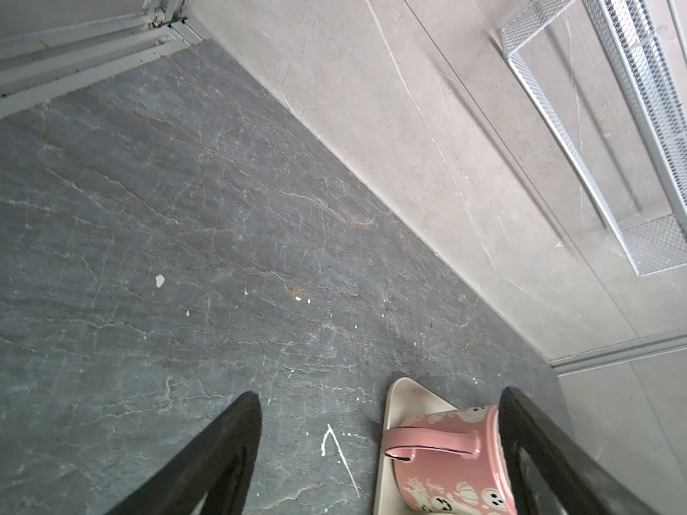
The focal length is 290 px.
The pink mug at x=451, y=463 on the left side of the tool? No
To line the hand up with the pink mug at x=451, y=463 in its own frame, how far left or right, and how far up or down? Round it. The gripper should go 7 centimetres to the right and 21 centimetres down.
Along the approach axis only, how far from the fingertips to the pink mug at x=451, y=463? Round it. Still 10 centimetres.
